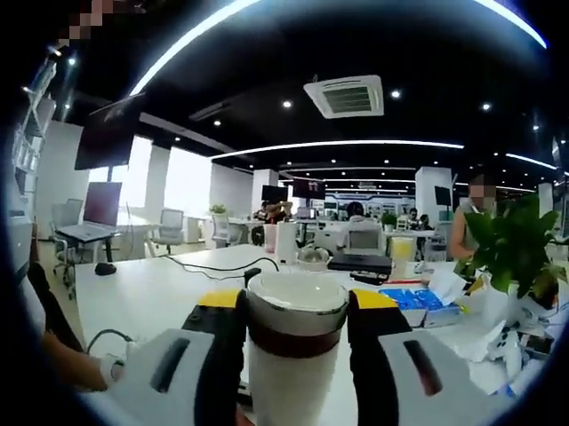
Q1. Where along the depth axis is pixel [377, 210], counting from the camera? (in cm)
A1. 535 centimetres

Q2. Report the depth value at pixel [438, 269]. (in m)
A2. 0.39 metres

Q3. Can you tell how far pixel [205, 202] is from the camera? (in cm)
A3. 543 centimetres

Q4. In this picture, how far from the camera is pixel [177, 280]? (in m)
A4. 0.52 metres

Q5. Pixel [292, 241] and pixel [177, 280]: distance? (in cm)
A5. 59 centimetres

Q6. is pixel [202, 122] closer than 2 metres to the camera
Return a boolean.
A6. false

